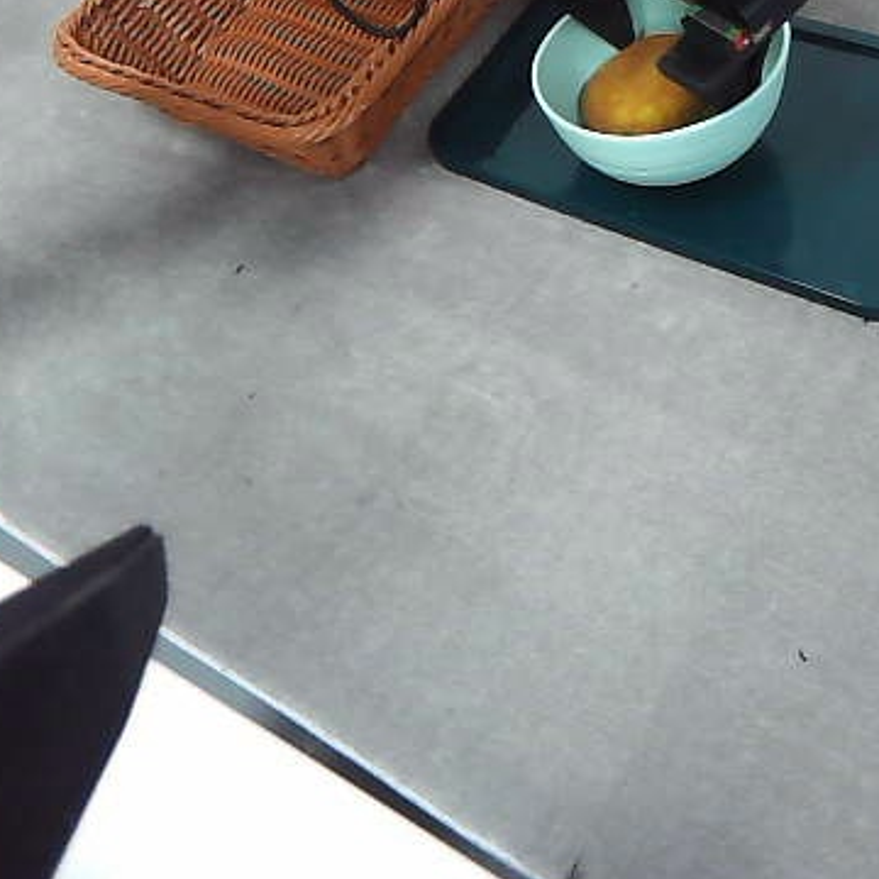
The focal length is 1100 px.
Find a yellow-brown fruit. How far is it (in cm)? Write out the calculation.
Position in the image: (636, 89)
Edge pixels: (581, 114), (669, 78)
Size in the image = √((669 − 581)² + (114 − 78)²) = 95 px
True size ≈ 4.6 cm
Distance from the camera = focal length × true size / size in the image = 1100 × 4.6 / 95 = 53.3 cm
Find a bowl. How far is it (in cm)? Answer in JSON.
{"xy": [684, 152], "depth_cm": 48.3}
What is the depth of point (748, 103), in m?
0.474
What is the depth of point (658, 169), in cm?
49.5
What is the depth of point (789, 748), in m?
0.378
